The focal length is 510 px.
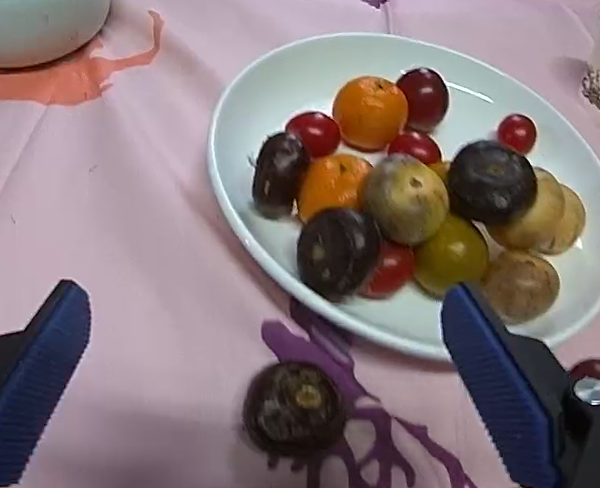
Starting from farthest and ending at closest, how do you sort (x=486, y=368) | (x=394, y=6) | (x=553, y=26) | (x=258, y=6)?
(x=553, y=26) > (x=394, y=6) > (x=258, y=6) > (x=486, y=368)

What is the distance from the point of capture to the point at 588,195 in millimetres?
298

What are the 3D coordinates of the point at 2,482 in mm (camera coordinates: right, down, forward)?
(-47, 42, 68)

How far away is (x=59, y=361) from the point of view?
9.9 cm

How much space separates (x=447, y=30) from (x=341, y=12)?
99 millimetres

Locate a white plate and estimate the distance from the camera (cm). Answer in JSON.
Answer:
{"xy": [232, 126], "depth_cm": 28.1}

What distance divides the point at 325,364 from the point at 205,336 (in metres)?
0.06

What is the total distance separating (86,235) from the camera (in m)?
0.24

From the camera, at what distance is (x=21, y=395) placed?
8.0 centimetres

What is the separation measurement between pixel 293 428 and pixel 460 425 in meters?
0.08

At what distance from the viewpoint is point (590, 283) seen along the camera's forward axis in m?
0.25

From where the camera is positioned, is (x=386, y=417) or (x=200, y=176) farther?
(x=200, y=176)

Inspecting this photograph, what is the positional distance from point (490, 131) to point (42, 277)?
302 millimetres

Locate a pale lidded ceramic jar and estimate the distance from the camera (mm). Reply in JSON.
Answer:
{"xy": [27, 4], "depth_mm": 278}

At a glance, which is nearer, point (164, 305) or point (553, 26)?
point (164, 305)

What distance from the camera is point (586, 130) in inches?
14.64

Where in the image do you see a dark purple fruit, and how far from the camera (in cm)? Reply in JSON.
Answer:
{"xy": [295, 408], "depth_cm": 19.5}

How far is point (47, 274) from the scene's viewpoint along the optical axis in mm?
228

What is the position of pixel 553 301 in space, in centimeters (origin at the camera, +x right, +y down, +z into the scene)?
(12.5, 3.3, 23.1)

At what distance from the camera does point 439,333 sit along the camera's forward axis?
0.789ft
